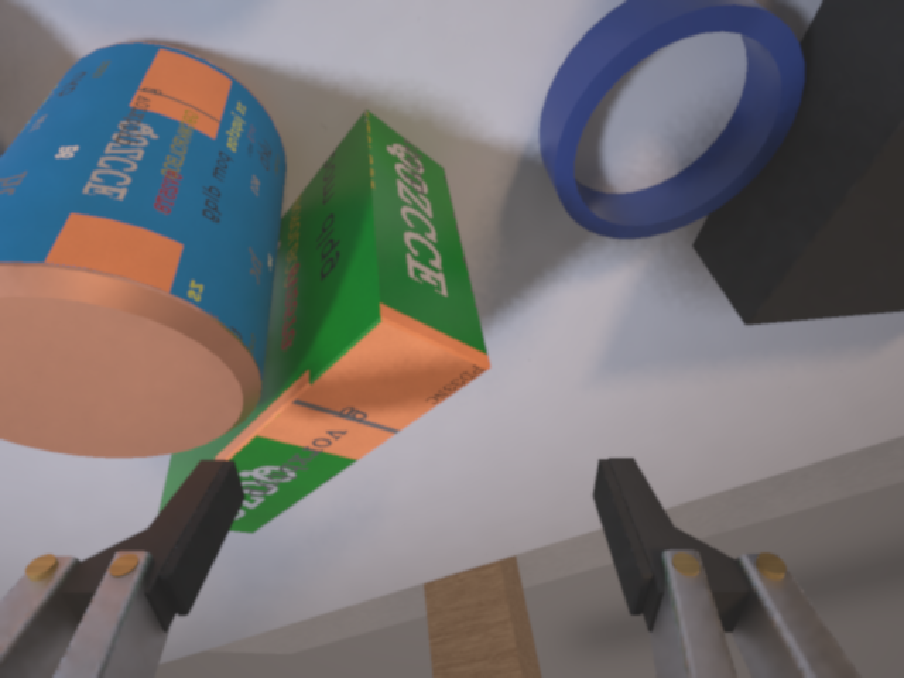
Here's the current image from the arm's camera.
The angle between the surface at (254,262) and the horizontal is 90°.
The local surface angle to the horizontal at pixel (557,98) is 90°.
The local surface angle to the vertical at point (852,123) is 0°.
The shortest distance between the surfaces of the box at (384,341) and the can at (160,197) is 0.7 cm.
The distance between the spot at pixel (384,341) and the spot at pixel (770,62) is 16.7 cm.
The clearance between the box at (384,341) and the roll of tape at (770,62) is 4.1 cm.
